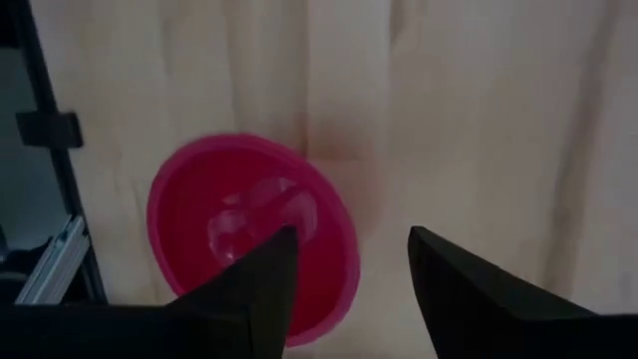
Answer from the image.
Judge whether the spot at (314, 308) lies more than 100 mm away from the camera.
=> Yes.
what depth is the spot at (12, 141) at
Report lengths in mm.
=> Somewhere near 256 mm.
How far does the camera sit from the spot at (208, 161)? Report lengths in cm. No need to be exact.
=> It's about 16 cm away.
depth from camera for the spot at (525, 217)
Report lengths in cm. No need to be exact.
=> The camera is 17 cm from the spot at (525, 217).
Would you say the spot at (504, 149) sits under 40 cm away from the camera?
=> Yes.
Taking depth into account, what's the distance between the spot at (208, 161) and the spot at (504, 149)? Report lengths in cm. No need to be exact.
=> That's roughly 15 cm.
